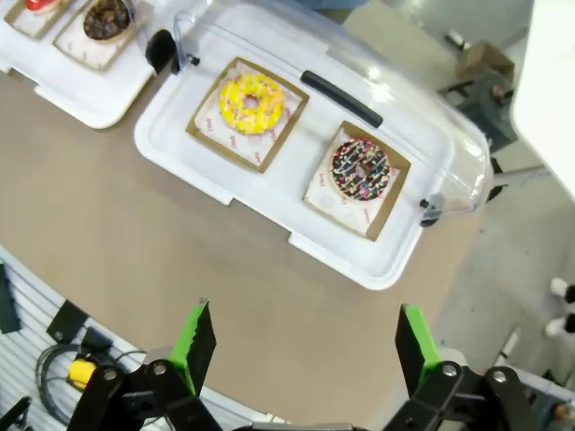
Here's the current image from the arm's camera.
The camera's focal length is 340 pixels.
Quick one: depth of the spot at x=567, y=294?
about 151.1 cm

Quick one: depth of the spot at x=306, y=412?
about 49.9 cm

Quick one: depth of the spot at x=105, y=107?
about 45.7 cm

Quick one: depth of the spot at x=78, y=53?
about 45.0 cm

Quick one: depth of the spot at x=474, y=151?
about 38.2 cm

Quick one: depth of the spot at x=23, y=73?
about 42.1 cm

